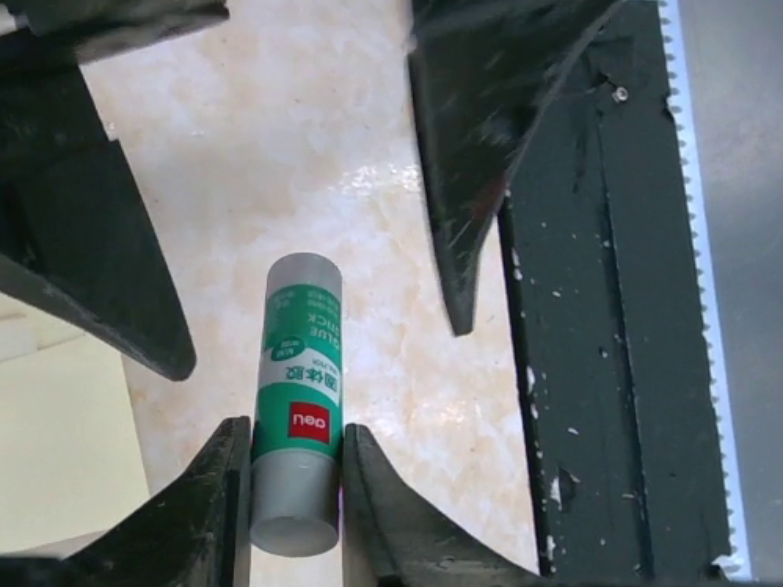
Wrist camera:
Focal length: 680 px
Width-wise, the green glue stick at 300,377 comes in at 1.8 centimetres.
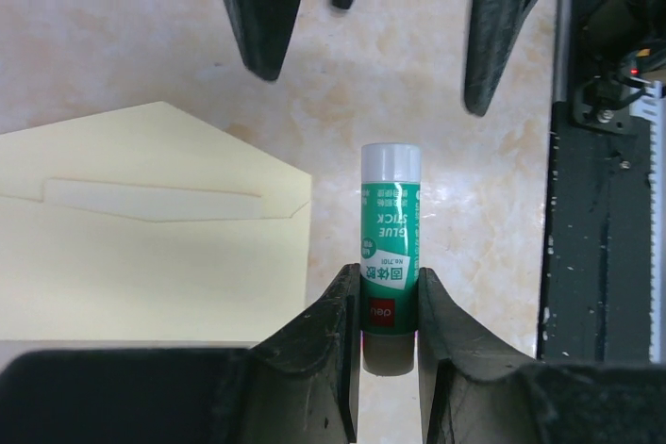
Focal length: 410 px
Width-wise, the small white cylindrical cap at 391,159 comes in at 1.2 centimetres.
